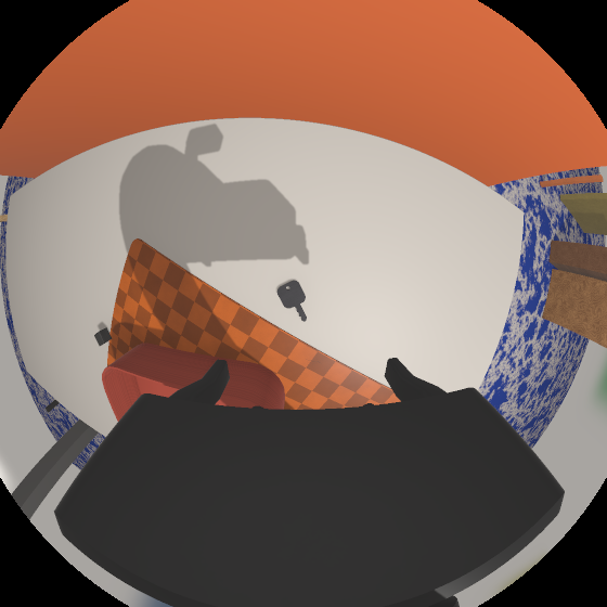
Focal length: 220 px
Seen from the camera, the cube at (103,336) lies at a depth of 225 mm.
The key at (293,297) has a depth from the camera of 226 mm.
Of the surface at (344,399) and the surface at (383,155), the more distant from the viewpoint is the surface at (344,399).
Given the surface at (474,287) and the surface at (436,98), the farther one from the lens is the surface at (474,287).
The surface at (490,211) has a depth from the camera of 201 mm.
